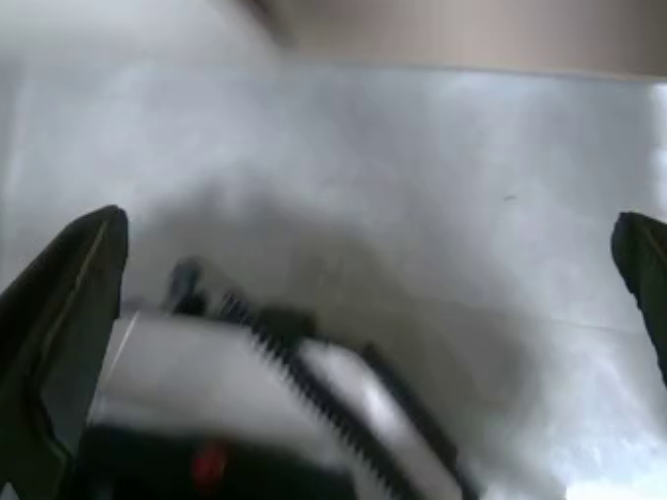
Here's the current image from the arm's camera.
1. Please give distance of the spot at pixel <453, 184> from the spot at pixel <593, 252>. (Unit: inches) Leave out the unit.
6.6
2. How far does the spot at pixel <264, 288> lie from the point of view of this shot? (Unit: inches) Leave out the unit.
30.7
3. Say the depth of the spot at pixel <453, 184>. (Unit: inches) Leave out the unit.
28.7
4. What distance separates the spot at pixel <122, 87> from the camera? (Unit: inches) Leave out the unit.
32.7
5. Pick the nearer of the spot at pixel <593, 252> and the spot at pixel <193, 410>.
spot at pixel <193, 410>
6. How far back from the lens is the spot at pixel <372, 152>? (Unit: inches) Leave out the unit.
29.6
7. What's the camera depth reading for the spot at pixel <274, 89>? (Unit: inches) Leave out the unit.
30.7
